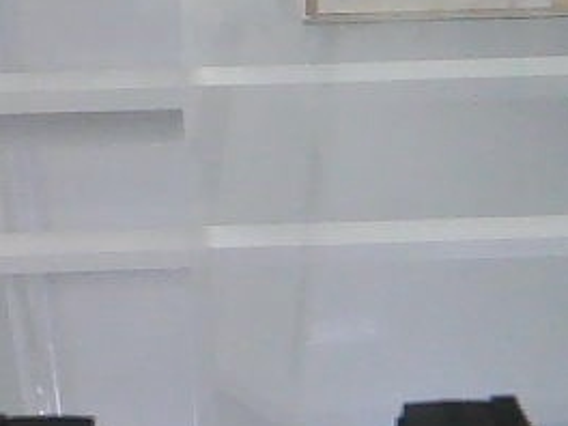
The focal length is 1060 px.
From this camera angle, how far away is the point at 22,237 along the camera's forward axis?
0.427 metres

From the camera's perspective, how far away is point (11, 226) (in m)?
0.426

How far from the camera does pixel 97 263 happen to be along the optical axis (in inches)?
17.28

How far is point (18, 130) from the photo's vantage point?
393 millimetres

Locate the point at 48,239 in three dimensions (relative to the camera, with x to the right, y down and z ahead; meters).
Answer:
(-0.096, 0.011, 0.429)

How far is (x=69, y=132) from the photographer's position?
394 millimetres

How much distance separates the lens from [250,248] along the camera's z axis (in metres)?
0.418

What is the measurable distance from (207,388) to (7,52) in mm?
180

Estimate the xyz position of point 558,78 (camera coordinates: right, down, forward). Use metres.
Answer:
(0.099, -0.049, 0.388)

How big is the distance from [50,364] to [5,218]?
94 millimetres

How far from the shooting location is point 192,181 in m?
0.412

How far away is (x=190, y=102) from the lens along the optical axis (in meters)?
0.394

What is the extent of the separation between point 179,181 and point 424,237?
0.324 feet

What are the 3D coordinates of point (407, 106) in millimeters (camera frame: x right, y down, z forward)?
(45, -39, 391)

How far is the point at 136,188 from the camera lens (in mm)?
414
